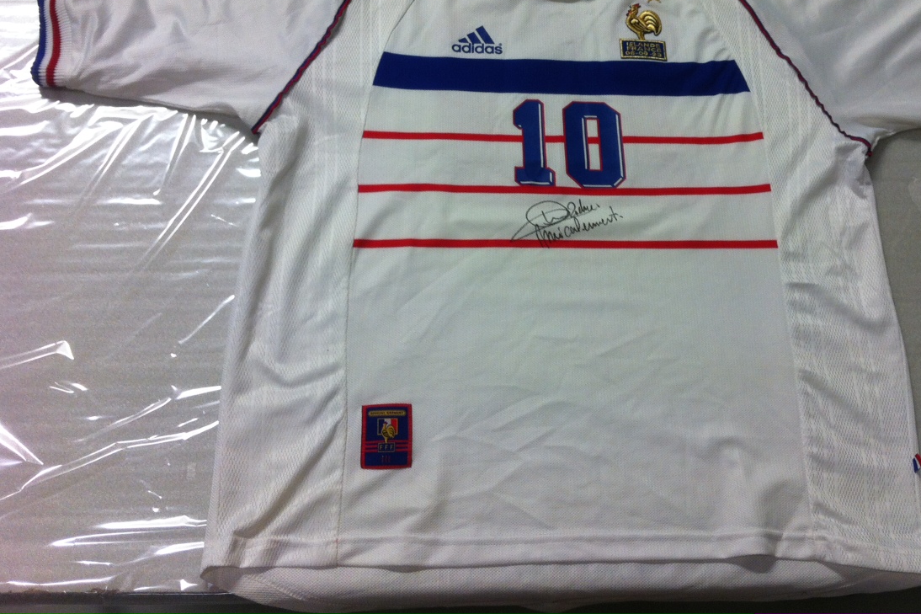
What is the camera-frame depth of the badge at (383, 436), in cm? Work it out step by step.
Edges: (386, 403), (386, 469)
Real size parallel to the image plane ~ 5.7 cm
Size in the image = 469 - 403 = 66 px
Focal length ~ 1100 px
Depth = focal length * real size / size in the image = 1100 * 5.7 / 66 = 95.0 cm
